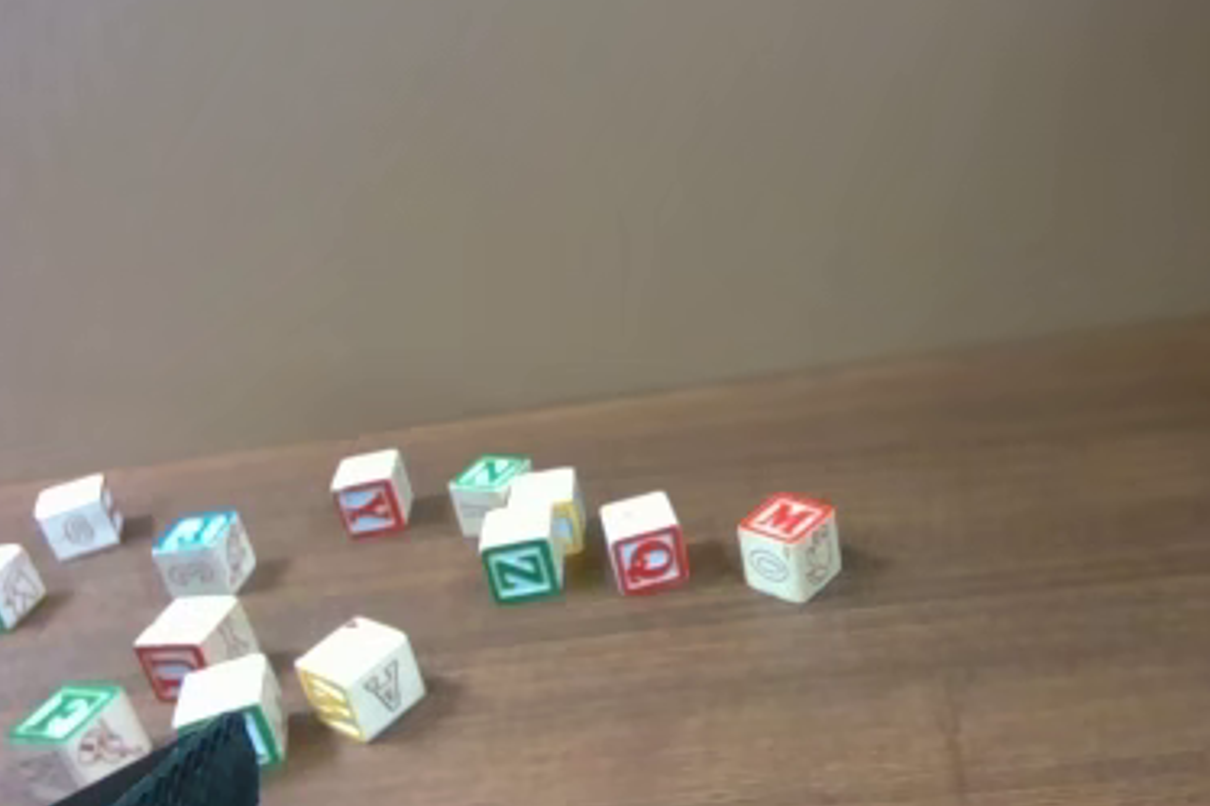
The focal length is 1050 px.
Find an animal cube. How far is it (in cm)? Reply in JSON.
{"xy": [360, 671], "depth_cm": 38.1}
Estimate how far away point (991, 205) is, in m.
0.605
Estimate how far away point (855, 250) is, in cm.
61.2
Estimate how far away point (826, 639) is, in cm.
40.7
